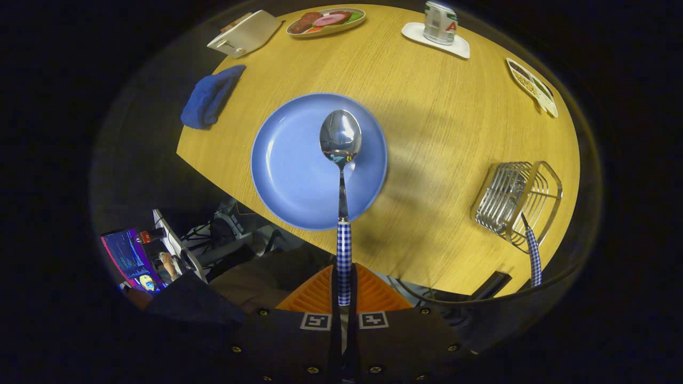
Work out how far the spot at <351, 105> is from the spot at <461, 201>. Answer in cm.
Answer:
approximately 21.1 centimeters
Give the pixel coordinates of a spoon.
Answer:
<341, 160>
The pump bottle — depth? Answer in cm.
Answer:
I can't find the pump bottle in this picture.
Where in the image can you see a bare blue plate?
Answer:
<291, 176>
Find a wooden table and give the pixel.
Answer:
<427, 133>
